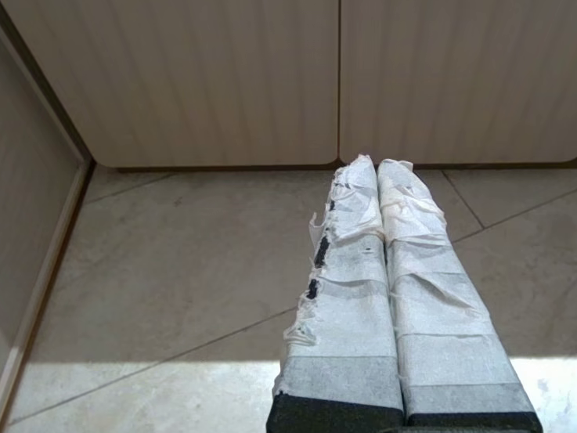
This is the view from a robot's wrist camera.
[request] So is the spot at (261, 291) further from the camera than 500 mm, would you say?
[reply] yep
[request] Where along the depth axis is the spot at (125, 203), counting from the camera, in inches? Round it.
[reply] 36 in
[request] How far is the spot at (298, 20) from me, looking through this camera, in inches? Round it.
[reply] 25 in
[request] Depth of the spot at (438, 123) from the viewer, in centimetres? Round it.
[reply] 78 cm
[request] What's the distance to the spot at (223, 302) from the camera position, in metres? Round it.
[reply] 0.80 m
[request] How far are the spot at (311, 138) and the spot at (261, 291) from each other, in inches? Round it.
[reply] 10 in
